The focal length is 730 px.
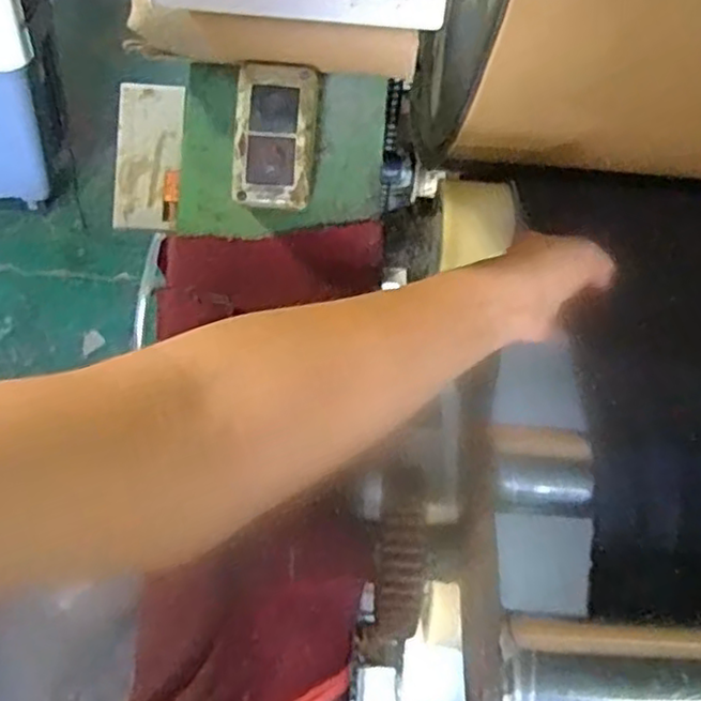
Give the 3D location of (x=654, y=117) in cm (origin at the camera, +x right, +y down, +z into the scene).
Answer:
(27.1, -20.8, 61.2)

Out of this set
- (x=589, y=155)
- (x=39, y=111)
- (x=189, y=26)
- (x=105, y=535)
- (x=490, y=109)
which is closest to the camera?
(x=105, y=535)

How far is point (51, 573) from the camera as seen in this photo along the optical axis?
285 mm

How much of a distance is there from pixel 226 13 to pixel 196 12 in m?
0.016

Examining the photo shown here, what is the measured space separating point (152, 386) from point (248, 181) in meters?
0.135

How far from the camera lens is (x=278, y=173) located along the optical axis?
0.386 meters

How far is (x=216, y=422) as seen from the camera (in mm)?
314

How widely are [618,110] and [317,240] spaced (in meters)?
0.328

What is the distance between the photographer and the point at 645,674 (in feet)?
1.205

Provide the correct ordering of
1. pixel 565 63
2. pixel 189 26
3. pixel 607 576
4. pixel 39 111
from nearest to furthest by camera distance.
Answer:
pixel 189 26
pixel 607 576
pixel 565 63
pixel 39 111

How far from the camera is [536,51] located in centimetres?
49.2

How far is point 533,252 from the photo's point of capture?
473 mm

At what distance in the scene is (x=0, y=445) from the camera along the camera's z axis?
25.5 centimetres

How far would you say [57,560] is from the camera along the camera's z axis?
0.280 m

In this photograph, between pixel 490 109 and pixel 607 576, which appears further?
pixel 490 109

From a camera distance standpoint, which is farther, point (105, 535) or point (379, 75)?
point (379, 75)

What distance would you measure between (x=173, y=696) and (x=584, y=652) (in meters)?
0.223

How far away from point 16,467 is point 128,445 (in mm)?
40

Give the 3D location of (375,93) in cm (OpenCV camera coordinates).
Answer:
(1.4, -15.3, 41.3)

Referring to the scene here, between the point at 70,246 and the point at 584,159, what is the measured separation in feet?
6.923

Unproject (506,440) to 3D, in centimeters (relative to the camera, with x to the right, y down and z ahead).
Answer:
(9.1, 5.0, 43.1)

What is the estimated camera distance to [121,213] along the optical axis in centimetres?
44.0
